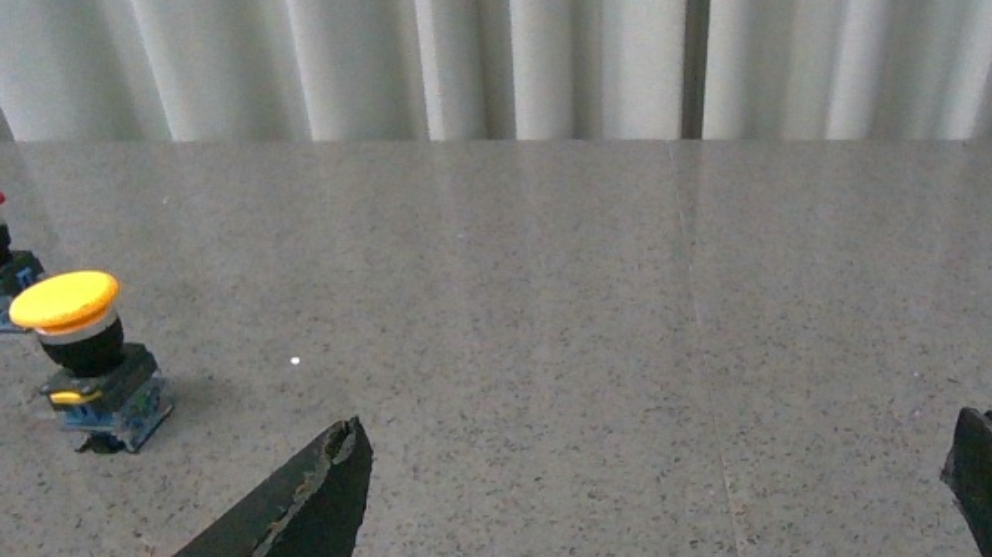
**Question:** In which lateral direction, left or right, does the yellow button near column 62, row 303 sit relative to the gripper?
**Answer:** left

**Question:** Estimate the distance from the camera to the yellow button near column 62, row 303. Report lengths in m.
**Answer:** 0.291 m

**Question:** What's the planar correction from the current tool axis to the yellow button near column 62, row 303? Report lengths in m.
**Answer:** 0.219 m left, then 0.086 m down

